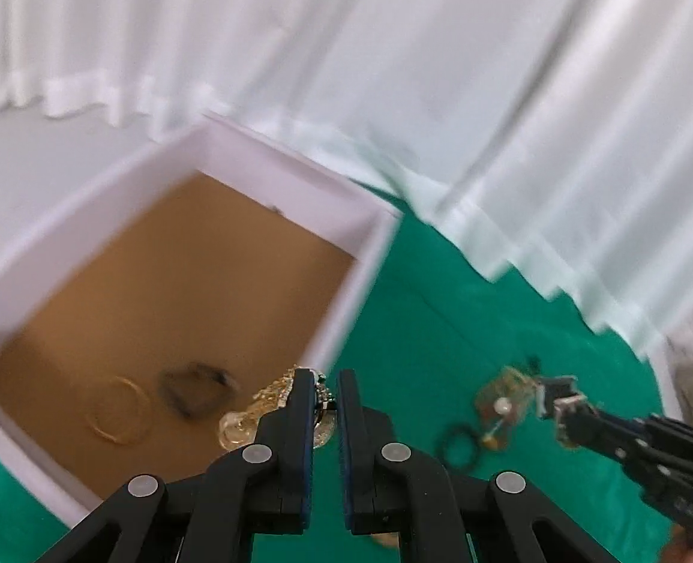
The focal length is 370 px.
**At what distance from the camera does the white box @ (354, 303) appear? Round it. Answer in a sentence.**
Looking through the camera, the white box @ (354, 303) is about 15 in away.

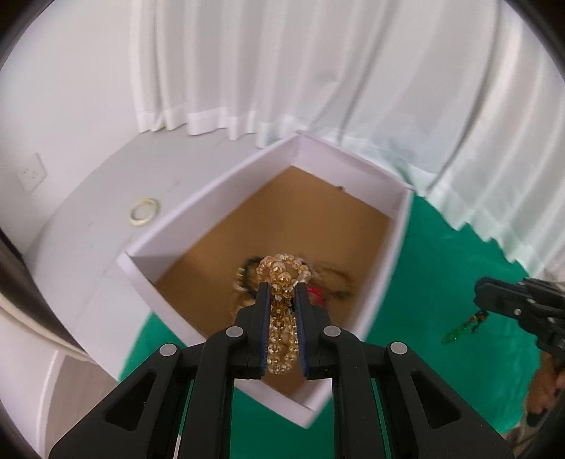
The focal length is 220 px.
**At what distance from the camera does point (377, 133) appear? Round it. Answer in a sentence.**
Looking through the camera, point (377, 133) is about 21 in away.

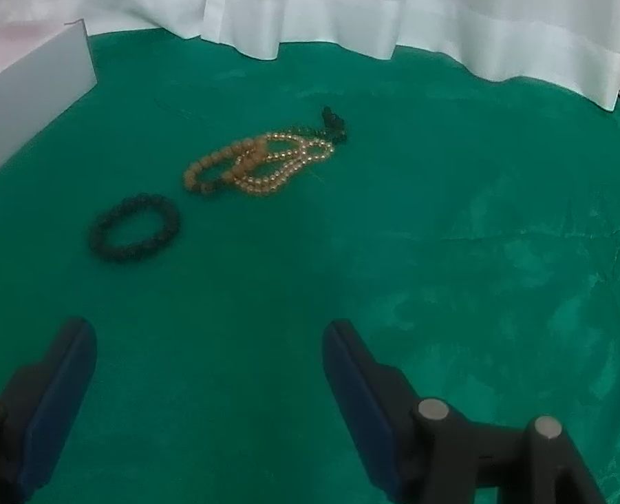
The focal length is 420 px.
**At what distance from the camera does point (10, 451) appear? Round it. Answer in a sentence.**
Looking through the camera, point (10, 451) is about 2 in away.

